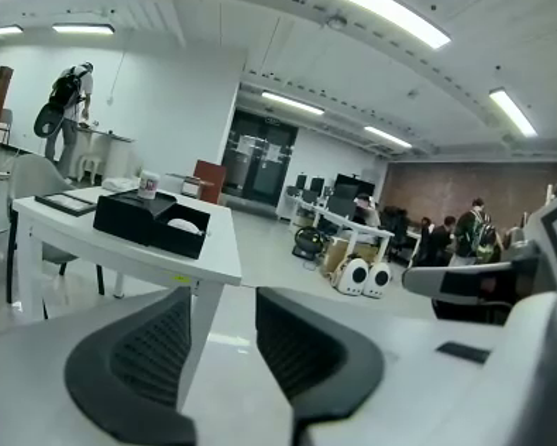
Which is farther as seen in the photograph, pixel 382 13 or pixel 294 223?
pixel 294 223

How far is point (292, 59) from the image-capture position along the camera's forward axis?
2797 mm

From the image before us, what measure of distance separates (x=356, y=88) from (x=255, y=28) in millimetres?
2009

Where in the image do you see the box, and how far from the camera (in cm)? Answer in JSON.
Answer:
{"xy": [150, 219], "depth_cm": 40.9}

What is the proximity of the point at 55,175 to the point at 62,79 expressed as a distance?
5.992 feet

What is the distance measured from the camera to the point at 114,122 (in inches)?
94.98

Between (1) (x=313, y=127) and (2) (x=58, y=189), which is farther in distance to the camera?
(1) (x=313, y=127)

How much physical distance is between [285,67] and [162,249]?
377.0 cm

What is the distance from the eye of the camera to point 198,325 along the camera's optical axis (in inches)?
18.41

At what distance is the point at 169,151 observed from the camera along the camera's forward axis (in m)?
2.787

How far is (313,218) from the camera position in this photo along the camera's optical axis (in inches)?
178.73

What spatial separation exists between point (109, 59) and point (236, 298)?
402.9 cm

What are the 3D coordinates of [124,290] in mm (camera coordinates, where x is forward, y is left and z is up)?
(1236, 1031, -516)

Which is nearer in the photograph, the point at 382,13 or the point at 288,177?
the point at 382,13

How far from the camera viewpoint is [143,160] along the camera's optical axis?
2.690 m

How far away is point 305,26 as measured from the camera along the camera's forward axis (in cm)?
196.3

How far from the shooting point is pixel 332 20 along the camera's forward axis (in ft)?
4.681

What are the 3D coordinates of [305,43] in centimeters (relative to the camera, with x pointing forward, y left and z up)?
(230.5, -49.0, 237.4)
